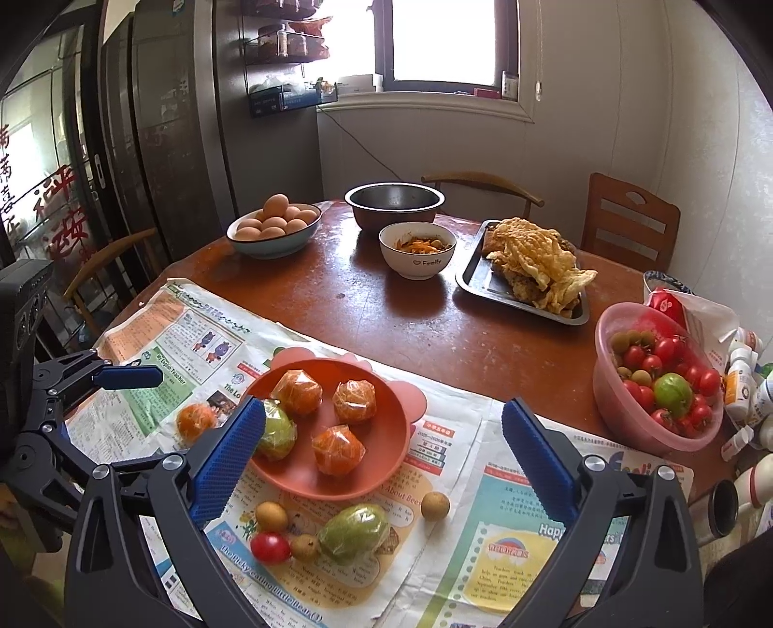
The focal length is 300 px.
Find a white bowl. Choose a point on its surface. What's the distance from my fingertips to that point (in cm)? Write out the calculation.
Where the fingertips would meet: pixel (385, 401), depth ≈ 12.9 cm
White bowl: pixel (417, 266), depth ≈ 39.9 cm
Ahead = object depth - fingertip depth = 39.9 - 12.9 = 27.0 cm
Right of the fingertips ≈ 4.5 cm
Down from the fingertips ≈ -10.8 cm
Straight-line distance = √(ahead² + right² + down²) = √(27.0² + 4.5² + (-10.8)²) = 29.4 cm
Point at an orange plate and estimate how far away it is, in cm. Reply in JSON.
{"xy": [385, 435], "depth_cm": 24.3}
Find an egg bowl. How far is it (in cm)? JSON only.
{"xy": [285, 245], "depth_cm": 47.2}
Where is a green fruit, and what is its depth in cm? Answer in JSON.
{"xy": [358, 528], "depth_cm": 15.6}
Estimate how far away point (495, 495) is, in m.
0.203
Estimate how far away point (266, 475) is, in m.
0.197
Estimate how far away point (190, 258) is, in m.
0.526
